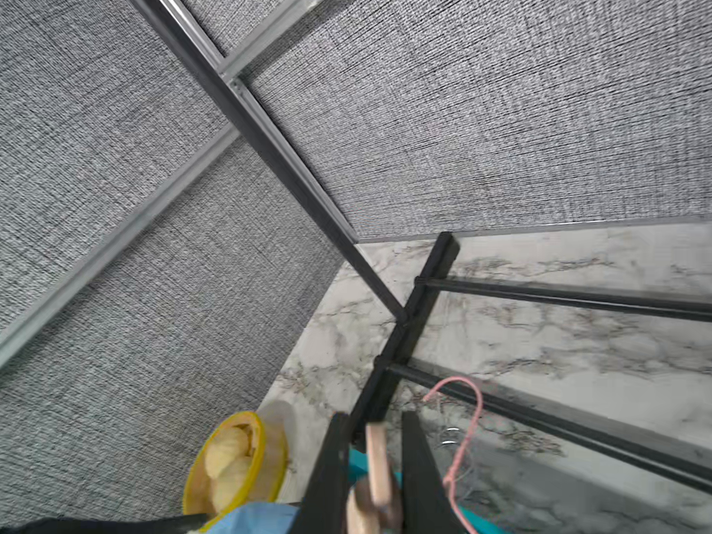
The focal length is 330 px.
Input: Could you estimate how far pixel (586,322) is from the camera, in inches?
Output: approximately 16.9 inches
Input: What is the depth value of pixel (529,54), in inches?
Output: approximately 15.5 inches
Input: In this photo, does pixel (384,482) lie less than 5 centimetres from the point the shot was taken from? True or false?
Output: false
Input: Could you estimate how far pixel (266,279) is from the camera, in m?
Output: approximately 0.795 metres
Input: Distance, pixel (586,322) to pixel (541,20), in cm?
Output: approximately 36.0 centimetres
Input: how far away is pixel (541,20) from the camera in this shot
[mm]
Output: approximately 362 millimetres
